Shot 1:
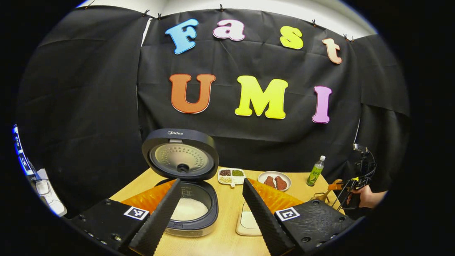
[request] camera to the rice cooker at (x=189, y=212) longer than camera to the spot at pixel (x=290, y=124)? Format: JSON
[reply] {"answer": false}
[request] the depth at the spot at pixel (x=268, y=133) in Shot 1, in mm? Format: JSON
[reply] {"answer_mm": 846}
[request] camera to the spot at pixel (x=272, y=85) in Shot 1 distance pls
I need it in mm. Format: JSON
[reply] {"answer_mm": 776}
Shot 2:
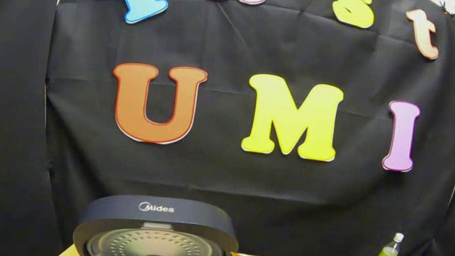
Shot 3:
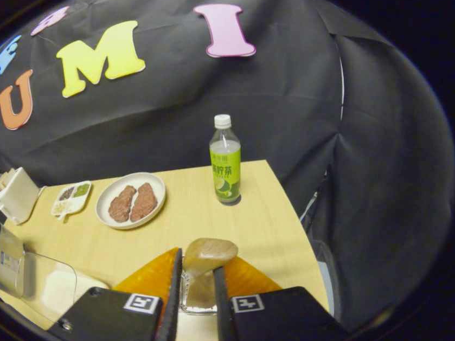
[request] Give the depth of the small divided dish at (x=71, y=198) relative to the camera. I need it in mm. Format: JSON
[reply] {"answer_mm": 405}
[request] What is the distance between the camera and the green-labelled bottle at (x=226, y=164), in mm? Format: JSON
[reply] {"answer_mm": 332}
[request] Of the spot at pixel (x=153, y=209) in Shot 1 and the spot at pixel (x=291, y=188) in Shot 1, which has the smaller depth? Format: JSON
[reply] {"answer": "spot at pixel (x=153, y=209) in Shot 1"}
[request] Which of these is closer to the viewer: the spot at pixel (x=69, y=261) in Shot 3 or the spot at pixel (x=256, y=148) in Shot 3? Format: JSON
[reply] {"answer": "spot at pixel (x=69, y=261) in Shot 3"}
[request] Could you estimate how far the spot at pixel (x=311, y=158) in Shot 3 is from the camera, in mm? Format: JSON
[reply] {"answer_mm": 711}
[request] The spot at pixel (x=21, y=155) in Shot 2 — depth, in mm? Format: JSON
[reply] {"answer_mm": 623}
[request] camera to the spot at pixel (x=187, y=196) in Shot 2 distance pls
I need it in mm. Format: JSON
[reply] {"answer_mm": 779}
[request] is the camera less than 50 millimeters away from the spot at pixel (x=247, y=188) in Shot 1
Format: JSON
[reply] {"answer": false}
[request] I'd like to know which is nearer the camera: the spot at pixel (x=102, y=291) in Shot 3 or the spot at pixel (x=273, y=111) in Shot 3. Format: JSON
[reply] {"answer": "spot at pixel (x=102, y=291) in Shot 3"}
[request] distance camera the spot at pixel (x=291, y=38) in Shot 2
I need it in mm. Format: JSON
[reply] {"answer_mm": 785}
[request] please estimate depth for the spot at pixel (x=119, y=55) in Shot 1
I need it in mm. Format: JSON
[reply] {"answer_mm": 521}
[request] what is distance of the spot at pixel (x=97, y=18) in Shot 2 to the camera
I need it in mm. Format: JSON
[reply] {"answer_mm": 748}
